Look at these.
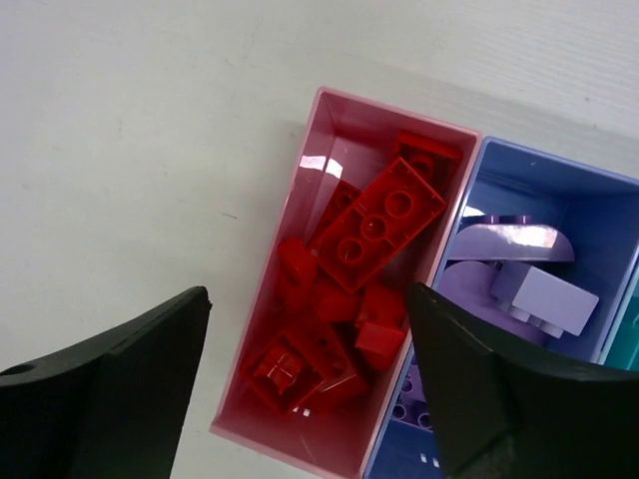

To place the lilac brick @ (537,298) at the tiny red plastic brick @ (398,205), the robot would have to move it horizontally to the left in the image.
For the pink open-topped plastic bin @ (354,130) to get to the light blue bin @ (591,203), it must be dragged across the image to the right.
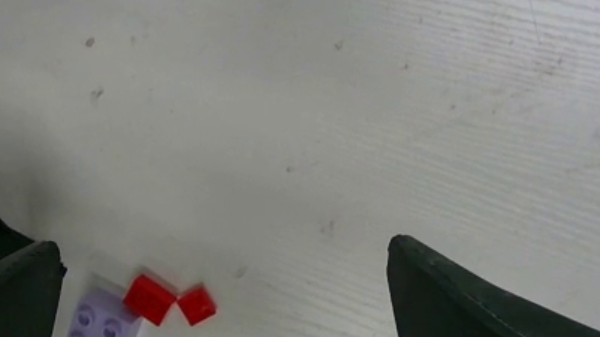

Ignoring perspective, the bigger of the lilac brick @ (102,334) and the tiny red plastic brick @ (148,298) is the lilac brick.
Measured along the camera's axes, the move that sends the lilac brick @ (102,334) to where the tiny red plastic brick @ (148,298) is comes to 2.4 cm to the right, 1.8 cm up and 0.4 cm forward.
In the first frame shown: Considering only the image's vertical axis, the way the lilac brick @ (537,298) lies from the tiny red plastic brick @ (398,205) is down.
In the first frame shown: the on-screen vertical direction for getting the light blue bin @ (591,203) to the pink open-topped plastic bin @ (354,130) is up
